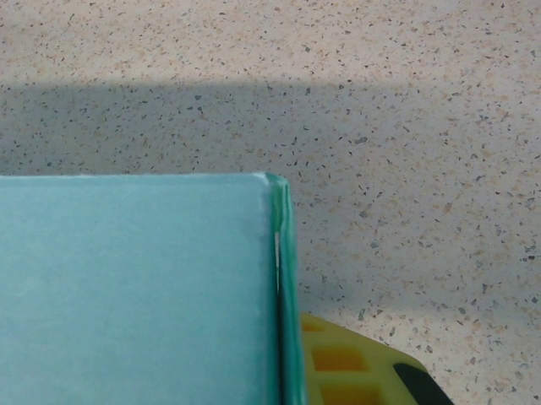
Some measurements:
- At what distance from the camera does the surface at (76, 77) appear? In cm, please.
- Close to 23.9 centimetres.
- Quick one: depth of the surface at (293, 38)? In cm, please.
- About 21.9 centimetres from the camera.
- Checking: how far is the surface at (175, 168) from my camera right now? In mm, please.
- About 205 millimetres.
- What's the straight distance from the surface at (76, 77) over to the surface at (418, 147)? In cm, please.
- Somewhere around 23.9 centimetres.
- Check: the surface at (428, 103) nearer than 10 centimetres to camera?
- No
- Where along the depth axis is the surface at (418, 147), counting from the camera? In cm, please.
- Its depth is about 18.5 centimetres.
